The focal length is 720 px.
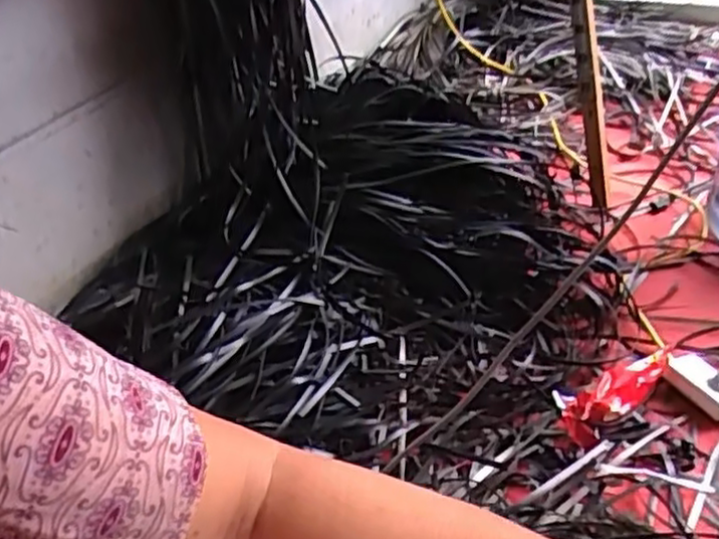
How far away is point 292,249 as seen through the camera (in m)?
1.195

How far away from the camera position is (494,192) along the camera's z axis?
127.2cm

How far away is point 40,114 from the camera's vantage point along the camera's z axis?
117.6 centimetres

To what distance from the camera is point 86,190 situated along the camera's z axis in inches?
50.52

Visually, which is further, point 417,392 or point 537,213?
point 537,213

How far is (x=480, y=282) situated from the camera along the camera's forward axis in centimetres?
117.8

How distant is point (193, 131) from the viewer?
1362mm

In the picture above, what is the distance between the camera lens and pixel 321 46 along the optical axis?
1468mm

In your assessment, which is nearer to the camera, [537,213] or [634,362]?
[634,362]

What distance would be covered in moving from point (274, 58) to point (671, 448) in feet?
2.921

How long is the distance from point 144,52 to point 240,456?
1.112 m

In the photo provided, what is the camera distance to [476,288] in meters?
1.174

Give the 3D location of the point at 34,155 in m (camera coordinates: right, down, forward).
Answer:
(-0.541, -0.190, 1.201)

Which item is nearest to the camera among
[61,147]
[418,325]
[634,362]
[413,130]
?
[634,362]

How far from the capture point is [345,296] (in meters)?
1.136

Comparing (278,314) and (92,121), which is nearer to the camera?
(278,314)

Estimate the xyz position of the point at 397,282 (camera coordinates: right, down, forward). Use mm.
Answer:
(61, 20, 1176)

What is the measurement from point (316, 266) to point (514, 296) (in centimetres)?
32.6

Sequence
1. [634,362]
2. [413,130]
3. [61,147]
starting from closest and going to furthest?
[634,362], [61,147], [413,130]

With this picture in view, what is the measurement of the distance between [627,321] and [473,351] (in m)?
0.252

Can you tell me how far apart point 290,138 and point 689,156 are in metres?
0.814

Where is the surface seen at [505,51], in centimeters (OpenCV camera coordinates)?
(37.5, -55.8, 185.0)

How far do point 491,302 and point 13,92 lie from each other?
0.829m
